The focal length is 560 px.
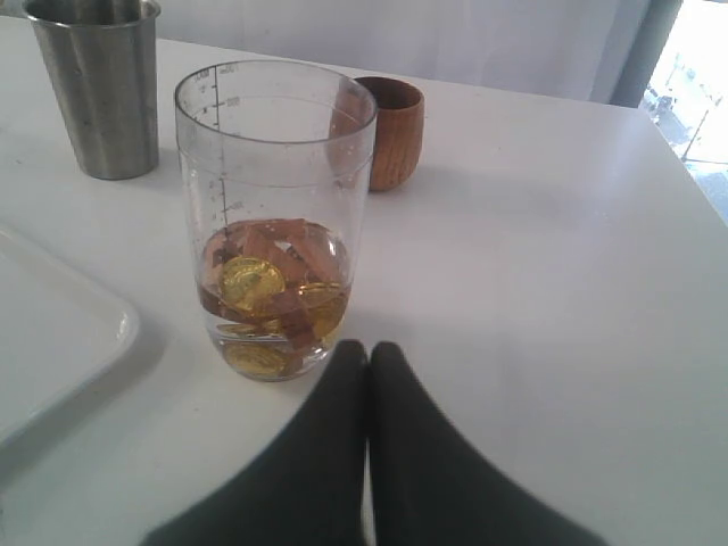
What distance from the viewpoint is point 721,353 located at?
1.211 ft

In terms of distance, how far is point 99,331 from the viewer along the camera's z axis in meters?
0.325

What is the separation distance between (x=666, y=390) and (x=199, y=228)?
28.4 cm

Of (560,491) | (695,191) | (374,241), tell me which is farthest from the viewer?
(695,191)

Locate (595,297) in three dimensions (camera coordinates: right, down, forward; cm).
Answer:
(16.5, 3.4, 40.0)

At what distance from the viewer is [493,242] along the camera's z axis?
0.440 m

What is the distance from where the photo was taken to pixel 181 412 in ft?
0.954

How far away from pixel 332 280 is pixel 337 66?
1.692ft

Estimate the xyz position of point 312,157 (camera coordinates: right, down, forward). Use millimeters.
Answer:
(-20, -36, 218)

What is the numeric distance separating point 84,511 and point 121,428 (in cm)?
4.2

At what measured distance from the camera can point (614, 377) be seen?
0.342 meters

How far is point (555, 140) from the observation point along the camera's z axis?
605 millimetres

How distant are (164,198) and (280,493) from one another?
0.411 m

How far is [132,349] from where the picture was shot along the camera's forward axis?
31.5cm

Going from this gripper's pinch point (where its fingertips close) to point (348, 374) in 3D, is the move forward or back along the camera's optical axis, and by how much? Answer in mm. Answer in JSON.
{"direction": "back", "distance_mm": 21}

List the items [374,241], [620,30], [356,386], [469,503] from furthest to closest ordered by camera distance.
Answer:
1. [620,30]
2. [374,241]
3. [356,386]
4. [469,503]

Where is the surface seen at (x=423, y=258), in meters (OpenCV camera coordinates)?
(0.045, 0.007, 0.415)

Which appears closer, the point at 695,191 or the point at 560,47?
the point at 695,191

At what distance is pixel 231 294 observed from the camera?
0.260m

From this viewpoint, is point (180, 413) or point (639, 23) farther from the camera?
point (639, 23)

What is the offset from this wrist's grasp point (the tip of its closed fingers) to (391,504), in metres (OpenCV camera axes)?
(0.002, -0.004, -0.055)

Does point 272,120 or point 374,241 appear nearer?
point 272,120

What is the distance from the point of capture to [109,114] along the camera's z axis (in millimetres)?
418

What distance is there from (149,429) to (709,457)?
29.3cm

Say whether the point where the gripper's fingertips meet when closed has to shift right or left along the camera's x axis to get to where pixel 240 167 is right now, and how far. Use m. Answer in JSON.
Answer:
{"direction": "left", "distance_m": 0.048}

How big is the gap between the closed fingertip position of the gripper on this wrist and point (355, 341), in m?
0.219

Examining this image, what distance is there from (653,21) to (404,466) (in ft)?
2.740
